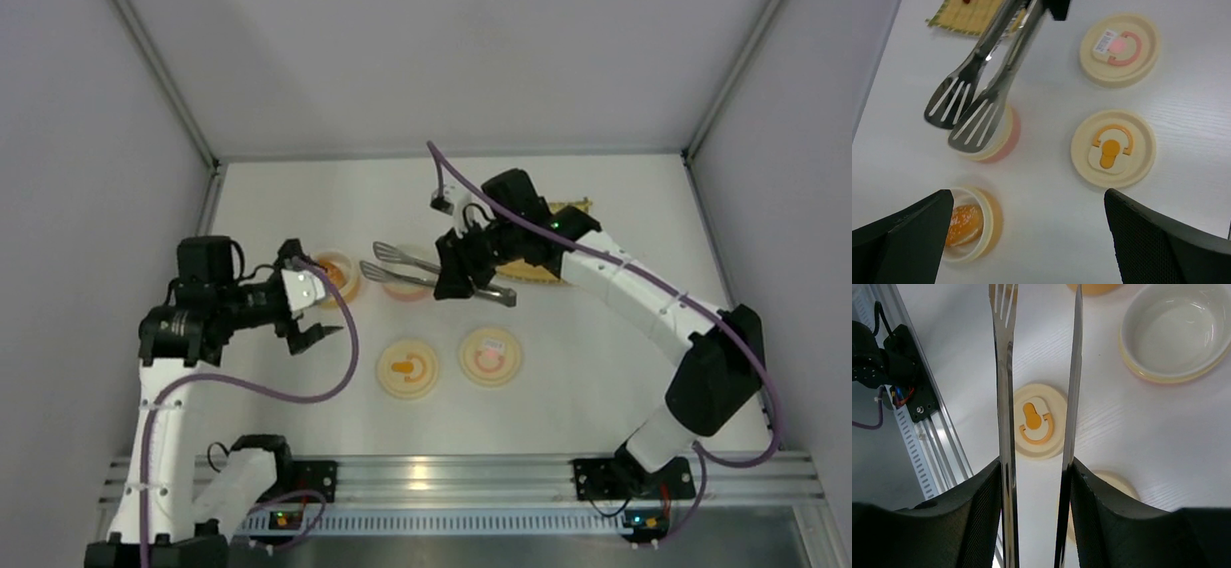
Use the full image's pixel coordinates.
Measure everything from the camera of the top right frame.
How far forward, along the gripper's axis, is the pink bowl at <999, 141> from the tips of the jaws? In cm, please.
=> 20.0 cm
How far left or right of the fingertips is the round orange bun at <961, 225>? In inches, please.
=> left 3.6 in
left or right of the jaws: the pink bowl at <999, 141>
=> left
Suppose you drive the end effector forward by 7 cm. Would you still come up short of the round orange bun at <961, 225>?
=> yes
